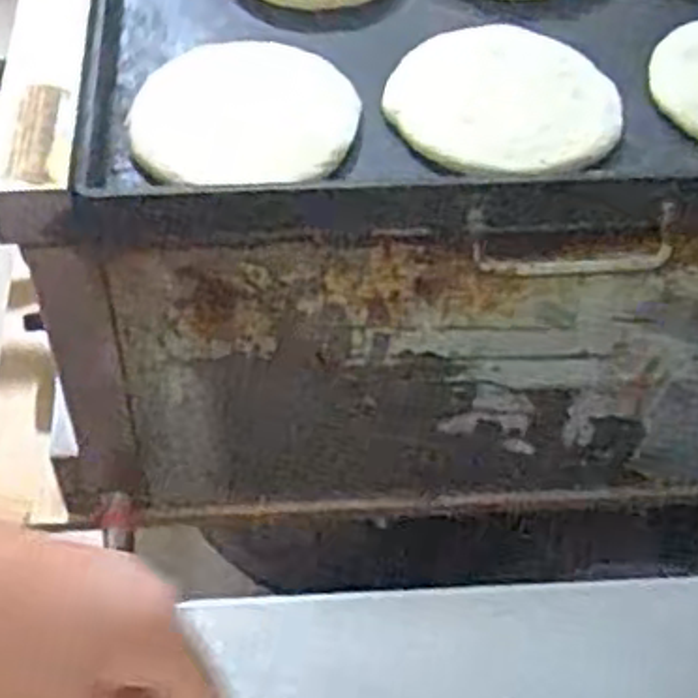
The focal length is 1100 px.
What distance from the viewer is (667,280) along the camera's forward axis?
0.629m

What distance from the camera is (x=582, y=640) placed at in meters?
0.452

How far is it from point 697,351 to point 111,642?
1.585ft

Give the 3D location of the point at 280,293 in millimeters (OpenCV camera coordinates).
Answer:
(-38, -32, 617)

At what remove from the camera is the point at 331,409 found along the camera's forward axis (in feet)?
2.333

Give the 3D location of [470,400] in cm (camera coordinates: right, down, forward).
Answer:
(7.8, 3.2, 72.0)

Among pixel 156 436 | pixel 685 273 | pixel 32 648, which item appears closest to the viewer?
pixel 32 648

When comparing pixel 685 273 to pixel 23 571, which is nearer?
pixel 23 571

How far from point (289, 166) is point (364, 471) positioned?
0.847 ft

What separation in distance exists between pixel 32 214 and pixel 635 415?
0.414 m

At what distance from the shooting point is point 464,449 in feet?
2.494

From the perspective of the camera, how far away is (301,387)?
68.9cm

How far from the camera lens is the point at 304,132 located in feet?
1.985

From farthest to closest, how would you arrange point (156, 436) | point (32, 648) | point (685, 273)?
point (156, 436), point (685, 273), point (32, 648)

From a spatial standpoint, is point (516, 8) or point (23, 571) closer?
point (23, 571)

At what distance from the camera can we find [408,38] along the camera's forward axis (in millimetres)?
661

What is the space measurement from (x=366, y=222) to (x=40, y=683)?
1.072ft

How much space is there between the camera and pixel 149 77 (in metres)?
0.630

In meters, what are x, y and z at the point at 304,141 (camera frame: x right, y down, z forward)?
(-0.024, -0.115, 0.603)

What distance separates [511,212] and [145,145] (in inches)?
8.08

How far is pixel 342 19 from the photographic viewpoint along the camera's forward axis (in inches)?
26.64

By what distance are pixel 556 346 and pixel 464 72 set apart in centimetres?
17.5
